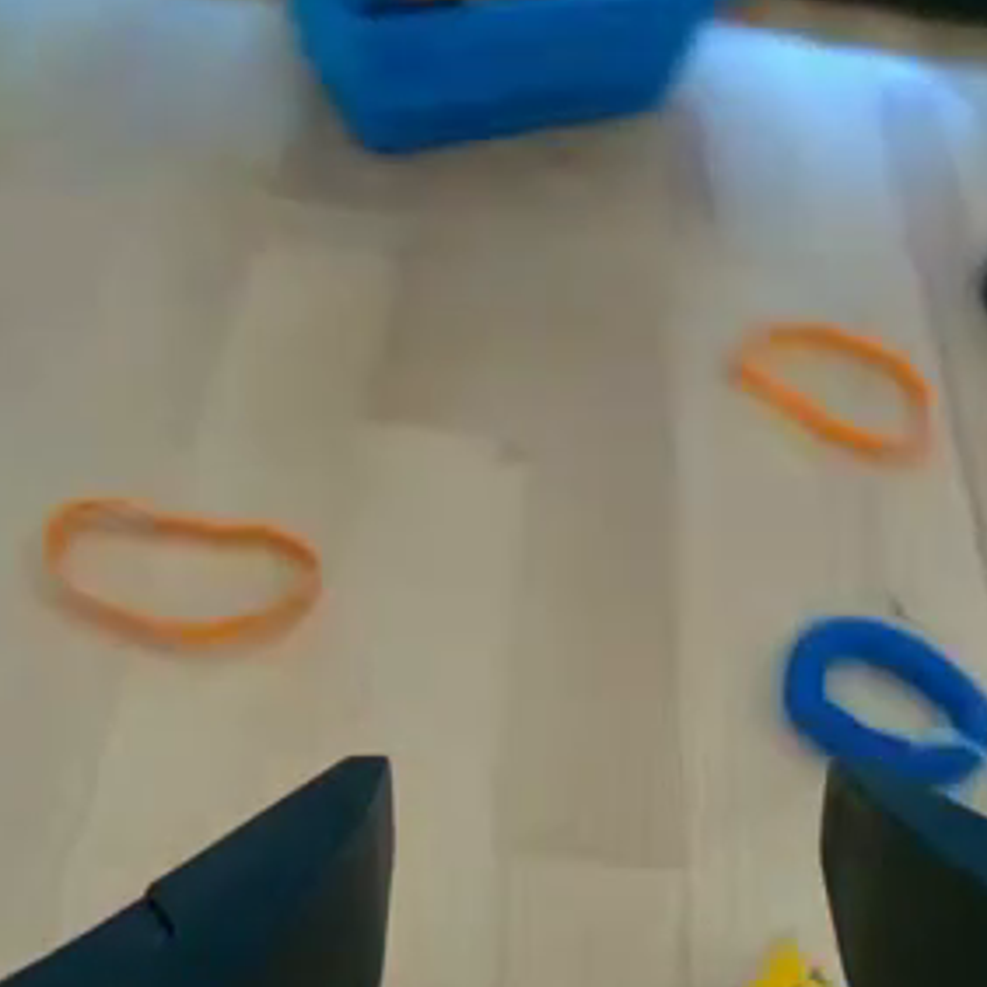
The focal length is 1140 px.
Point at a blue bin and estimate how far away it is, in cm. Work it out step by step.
Position in the image: (526, 61)
Opposite edges: (313, 63), (677, 63)
Apparent size = 677 - 313 = 364 px
Physical size ≈ 13.6 cm
Distance from the camera = focal length · physical size / apparent size = 1140 · 13.6 / 364 = 42.6 cm
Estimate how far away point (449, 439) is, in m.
0.34
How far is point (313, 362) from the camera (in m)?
0.35
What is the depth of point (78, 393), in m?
0.33
